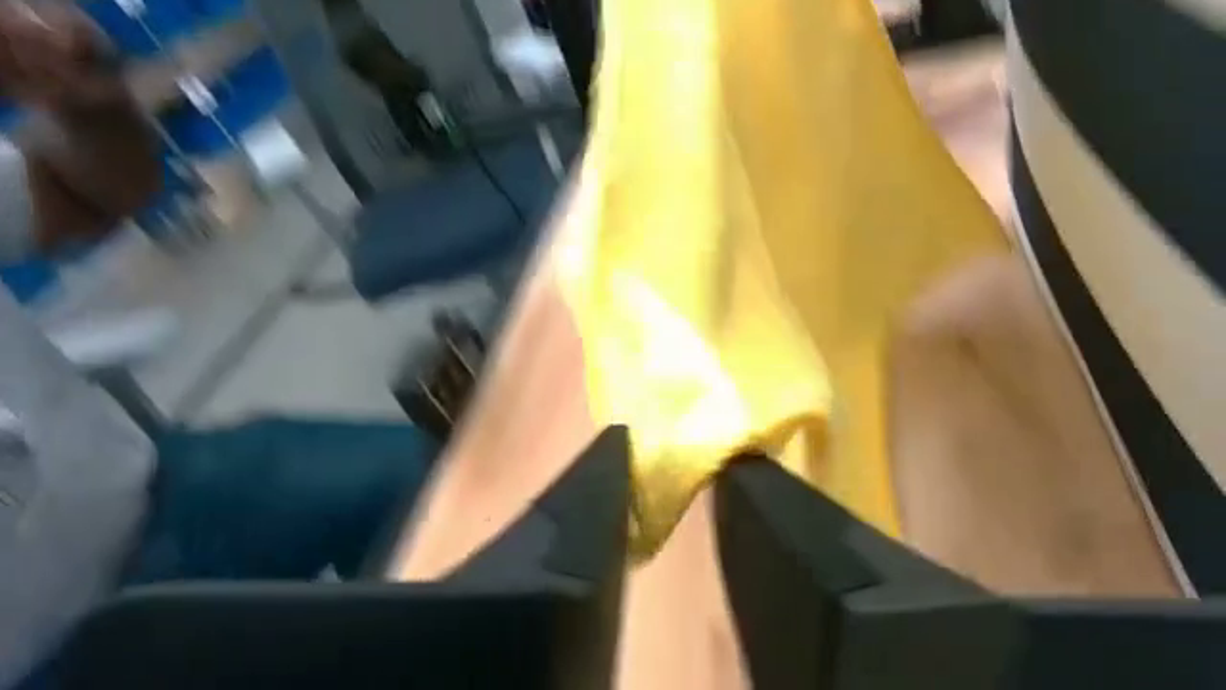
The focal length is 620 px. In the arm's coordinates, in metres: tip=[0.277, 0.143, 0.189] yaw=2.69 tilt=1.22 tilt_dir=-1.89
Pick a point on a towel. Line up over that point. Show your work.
Towel: at (671, 451)
Spot straight below the gripper: (673, 452)
Error right in the picture ≈ 0.003 m
Error up in the picture ≈ -0.008 m
Picture right, in the arm's axes = (cos(yaw), sin(yaw)) = (cos(2.69), sin(2.69)) = (-0.900, 0.436)
Picture up, in the arm's axes = (-sin(yaw), cos(yaw)) = (-0.436, -0.900)
Move = error right × picture right + error up × picture up = 0.003 × (-0.900, 0.436) + (-0.008) × (-0.436, -0.900) = (0.001, 0.009) m
Goal = tip + move = (0.277, 0.143) + (0.001, 0.009) = (0.278, 0.152) m
Distance to move = √(0.001² + 0.009²) = 0.009 m
Already lined up (within 0.02 m)? 0.009 < 0.02, so yes
